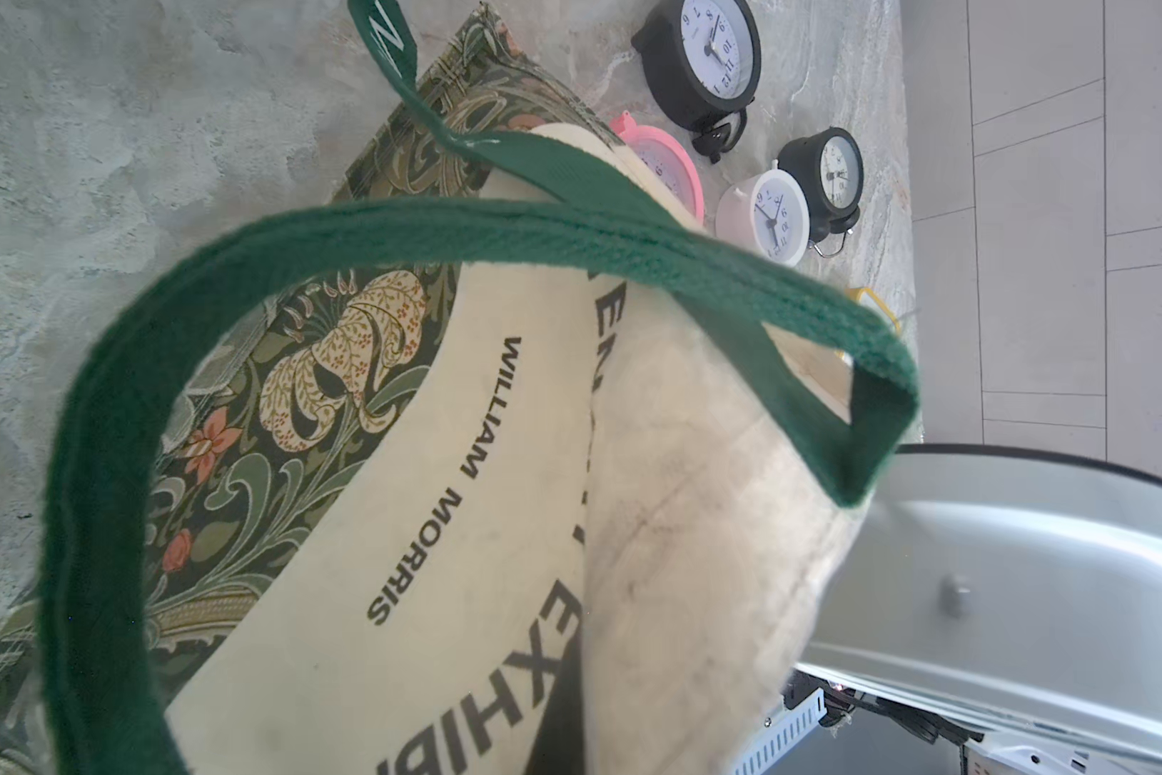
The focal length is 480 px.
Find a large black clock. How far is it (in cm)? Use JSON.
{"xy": [694, 43], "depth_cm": 41.4}
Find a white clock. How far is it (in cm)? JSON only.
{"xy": [761, 212], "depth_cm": 45.9}
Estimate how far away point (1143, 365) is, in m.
0.52
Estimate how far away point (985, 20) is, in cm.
57.5
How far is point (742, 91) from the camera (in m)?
0.43
